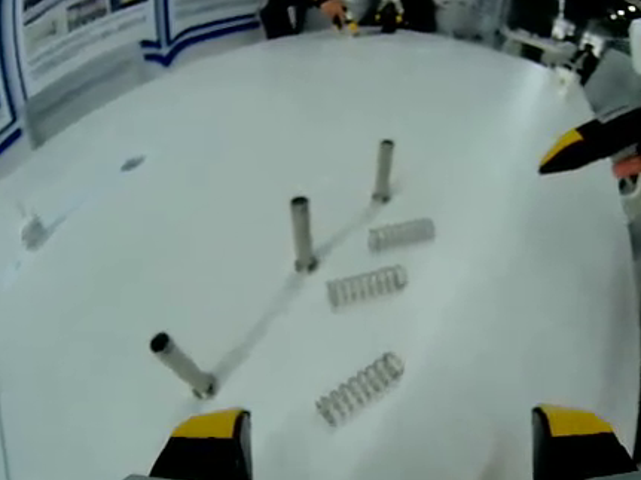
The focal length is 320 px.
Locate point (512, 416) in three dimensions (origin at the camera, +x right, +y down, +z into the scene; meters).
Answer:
(0.107, 0.103, 0.136)

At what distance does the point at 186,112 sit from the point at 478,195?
1.611ft

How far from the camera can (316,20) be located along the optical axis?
1.218 meters

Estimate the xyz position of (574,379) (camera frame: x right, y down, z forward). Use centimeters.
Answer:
(16.4, 9.2, 14.2)

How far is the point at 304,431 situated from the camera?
0.147 m

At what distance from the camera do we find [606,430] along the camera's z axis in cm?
5.3

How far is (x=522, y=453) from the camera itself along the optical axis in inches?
4.66

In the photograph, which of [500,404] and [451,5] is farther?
[451,5]

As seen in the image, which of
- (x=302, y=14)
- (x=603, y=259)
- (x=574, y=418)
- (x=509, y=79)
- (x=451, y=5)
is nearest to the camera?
(x=574, y=418)

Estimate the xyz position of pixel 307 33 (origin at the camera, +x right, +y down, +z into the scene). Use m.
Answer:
(-0.109, -0.927, 1.206)

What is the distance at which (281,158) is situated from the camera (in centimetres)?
34.4

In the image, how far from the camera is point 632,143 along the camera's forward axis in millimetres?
146

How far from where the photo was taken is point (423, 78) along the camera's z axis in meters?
0.603

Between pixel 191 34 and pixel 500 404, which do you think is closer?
pixel 500 404

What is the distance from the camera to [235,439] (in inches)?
3.13

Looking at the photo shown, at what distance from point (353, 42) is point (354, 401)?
3.732 ft

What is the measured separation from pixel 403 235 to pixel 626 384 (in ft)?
0.704

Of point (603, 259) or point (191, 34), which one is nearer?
point (603, 259)

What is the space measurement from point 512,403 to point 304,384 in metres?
0.125

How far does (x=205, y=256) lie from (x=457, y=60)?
3.157 ft

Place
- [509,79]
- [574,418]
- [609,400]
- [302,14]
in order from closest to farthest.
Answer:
[574,418]
[609,400]
[509,79]
[302,14]

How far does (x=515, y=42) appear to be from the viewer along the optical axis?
3.763m

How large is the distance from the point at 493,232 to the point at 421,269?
0.277 feet
